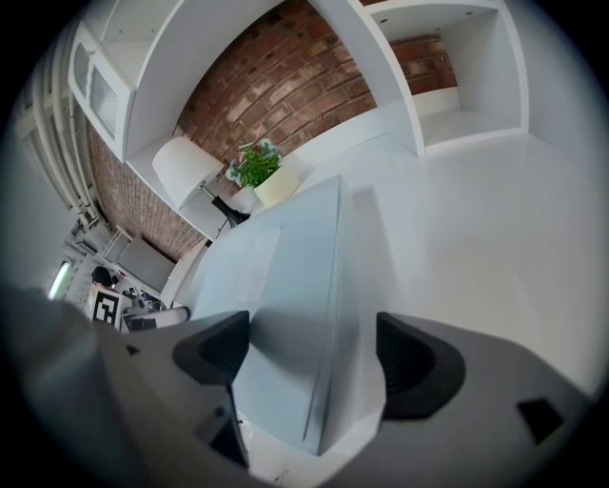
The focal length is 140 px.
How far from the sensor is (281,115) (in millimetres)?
405

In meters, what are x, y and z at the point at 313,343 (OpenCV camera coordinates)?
(0.002, 0.055, 0.070)

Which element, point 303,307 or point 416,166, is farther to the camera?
point 416,166

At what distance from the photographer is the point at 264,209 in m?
0.459

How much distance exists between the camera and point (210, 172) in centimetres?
34.8

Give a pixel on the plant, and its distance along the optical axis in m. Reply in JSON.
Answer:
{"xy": [256, 168], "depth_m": 0.332}

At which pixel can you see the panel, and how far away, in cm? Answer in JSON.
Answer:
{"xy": [284, 285], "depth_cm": 10.4}

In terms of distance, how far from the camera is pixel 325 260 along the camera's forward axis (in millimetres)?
100

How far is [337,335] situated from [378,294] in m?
0.072

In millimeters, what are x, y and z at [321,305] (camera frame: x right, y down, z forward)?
(7, 37, 83)

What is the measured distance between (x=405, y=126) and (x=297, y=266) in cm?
30.5

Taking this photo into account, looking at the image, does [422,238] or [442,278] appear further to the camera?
[422,238]

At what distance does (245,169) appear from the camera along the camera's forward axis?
32.7 cm

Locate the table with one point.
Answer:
(476, 220)

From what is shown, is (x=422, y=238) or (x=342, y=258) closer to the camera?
(x=342, y=258)

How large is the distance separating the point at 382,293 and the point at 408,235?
70 mm

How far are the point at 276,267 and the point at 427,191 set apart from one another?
8.25 inches

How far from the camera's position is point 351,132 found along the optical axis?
357 mm

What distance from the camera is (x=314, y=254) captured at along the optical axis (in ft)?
0.352

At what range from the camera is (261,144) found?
37.7cm
